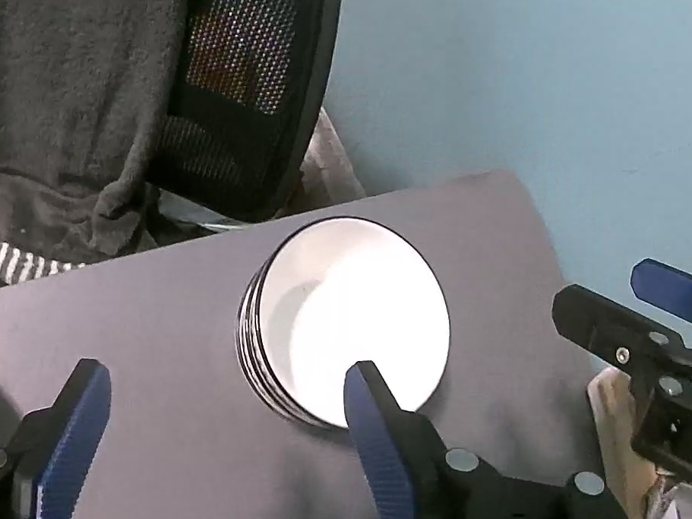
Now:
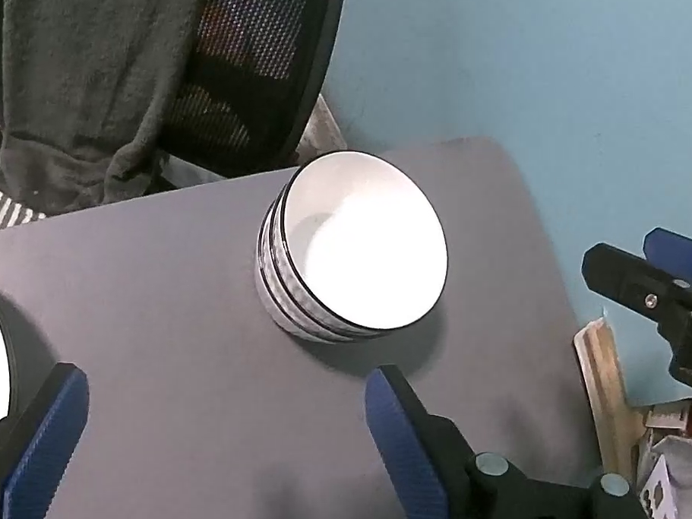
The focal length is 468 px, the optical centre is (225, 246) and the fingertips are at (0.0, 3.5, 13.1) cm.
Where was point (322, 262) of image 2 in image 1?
[312, 331]
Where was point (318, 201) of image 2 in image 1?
[306, 269]
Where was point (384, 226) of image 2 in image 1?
[380, 287]
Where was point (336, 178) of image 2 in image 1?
[324, 245]
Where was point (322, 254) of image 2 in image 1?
[312, 321]
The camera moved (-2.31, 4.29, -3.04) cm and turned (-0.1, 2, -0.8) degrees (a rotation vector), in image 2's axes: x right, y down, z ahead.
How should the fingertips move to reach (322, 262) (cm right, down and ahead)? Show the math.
Same point in image 1: (312, 331)
Lens distortion: small
Corrected for the turn = (312, 331) rotated by (0.1, -2, 0.8) degrees = (294, 331)
Shift in y = 331 - 262 = 69 px
Pixels from centre = 331 - 246 = 85 px
Depth = (focal length * move down - pixels from centre * move ahead) / shift = (468 * 4.29 - 85 * (-3.04)) / 69 = (2007.72 - (-258.4)) / 69 = 2266.12 / 69 = 32.8 cm
Right of the camera ≈ 7.0 cm
Down from the camera ≈ 1.1 cm
Offset = (right, down, depth) - fingertips = (7.0, 1.1, 32.8) - (0.0, 3.5, 13.1) = (7.0, -2.4, 19.7) cm
Between the fingers? no
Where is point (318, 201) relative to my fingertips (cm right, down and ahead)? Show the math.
Same point in image 1: (306, 269)
Lens distortion: small
Corrected for the turn = (306, 269) rotated by (0.1, -2, 0.8) degrees = (289, 269)
Shift in y = 269 - 201 = 68 px
Pixels from centre = 269 - 246 = 23 px
Depth = (focal length * move down - pixels from centre * move ahead) / shift = (468 * 4.29 - 23 * (-3.04)) / 68 = (2007.72 - (-69.92)) / 68 = 2077.64 / 68 = 30.6 cm
Right of the camera = (x - centre x) * depth / focal length = (318 - 225) * 30.6 / 468 = 6.1 cm
Down from the camera = (y - centre y) * depth / focal length = (201 - 246) * 30.6 / 468 = -2.9 cm
Offset = (right, down, depth) - fingertips = (6.1, -2.9, 30.6) - (0.0, 3.5, 13.1) = (6.1, -6.4, 17.5) cm
Between the fingers? no
